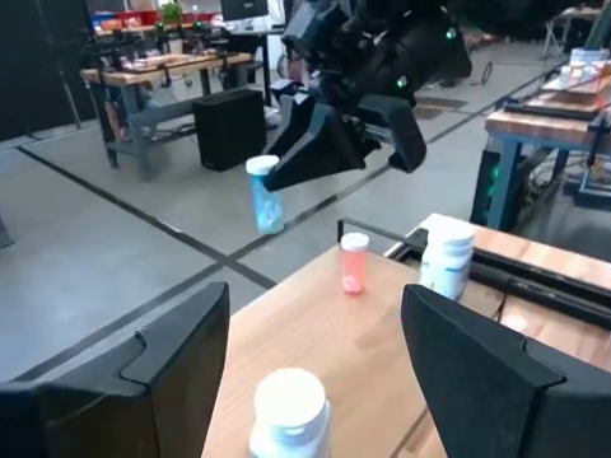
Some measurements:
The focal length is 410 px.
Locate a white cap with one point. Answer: (x=260, y=164)
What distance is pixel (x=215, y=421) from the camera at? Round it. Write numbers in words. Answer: thirty-one centimetres
